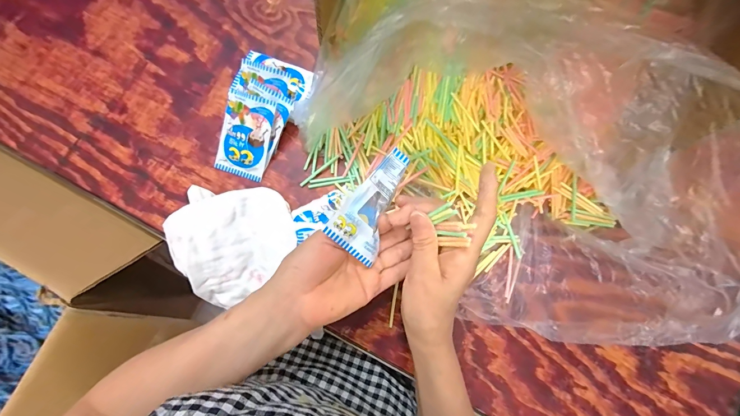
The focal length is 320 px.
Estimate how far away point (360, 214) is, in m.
0.284
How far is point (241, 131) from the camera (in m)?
0.402
